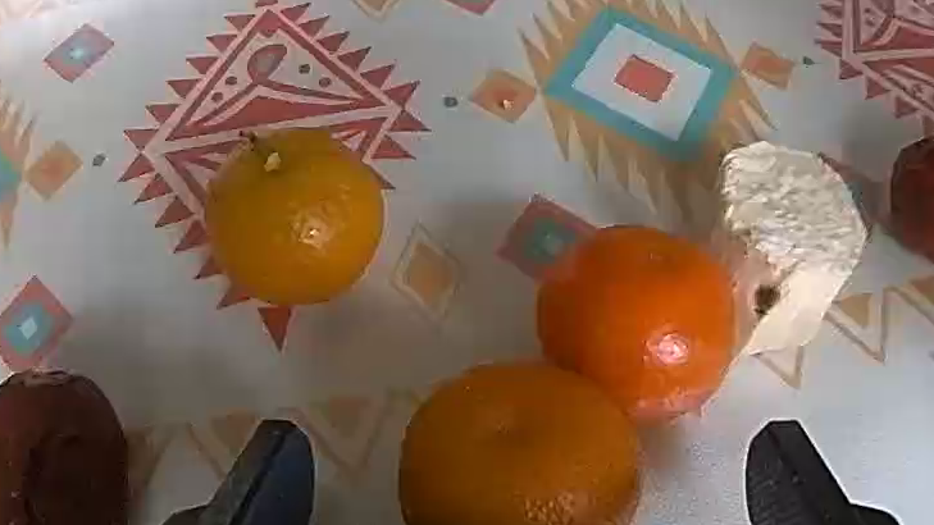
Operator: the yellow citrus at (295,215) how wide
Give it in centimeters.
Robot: roughly 3.3 centimeters
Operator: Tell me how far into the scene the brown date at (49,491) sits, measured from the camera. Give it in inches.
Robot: roughly 4.0 inches
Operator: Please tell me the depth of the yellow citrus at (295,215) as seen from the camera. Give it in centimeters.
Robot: roughly 13.2 centimeters
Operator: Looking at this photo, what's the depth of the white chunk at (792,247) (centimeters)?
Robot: roughly 13.6 centimeters
